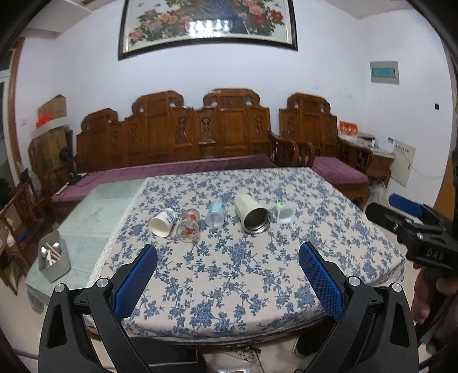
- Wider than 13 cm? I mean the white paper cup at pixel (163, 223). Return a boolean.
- False
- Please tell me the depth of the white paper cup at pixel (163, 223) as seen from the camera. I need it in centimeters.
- Around 50.5 cm.
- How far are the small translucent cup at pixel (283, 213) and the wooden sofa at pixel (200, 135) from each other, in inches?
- 48.7 in
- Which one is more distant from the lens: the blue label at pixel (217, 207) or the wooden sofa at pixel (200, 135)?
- The wooden sofa is deeper.
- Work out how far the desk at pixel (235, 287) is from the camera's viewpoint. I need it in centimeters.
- I'd estimate 37.1 cm.
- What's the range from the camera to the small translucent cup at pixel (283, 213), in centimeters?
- Maybe 56.0 cm.
